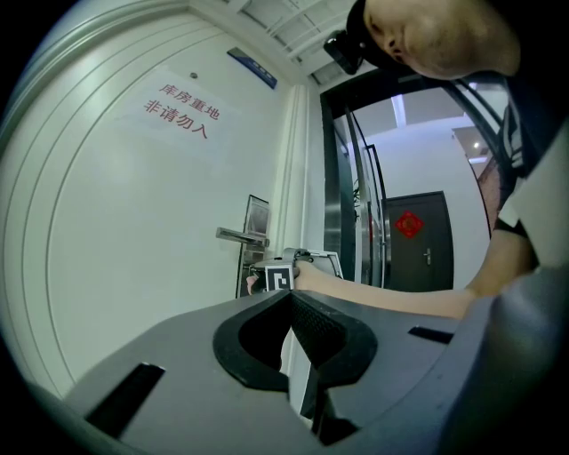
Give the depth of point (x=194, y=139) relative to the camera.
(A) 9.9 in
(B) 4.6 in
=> A
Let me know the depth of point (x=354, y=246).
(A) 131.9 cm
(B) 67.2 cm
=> B
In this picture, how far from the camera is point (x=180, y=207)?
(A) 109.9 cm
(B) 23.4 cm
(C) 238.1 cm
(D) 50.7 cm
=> B
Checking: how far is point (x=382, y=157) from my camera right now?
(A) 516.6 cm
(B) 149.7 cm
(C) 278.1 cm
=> C
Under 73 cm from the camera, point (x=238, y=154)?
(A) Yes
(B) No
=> A
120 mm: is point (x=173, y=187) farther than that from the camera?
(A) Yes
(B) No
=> A
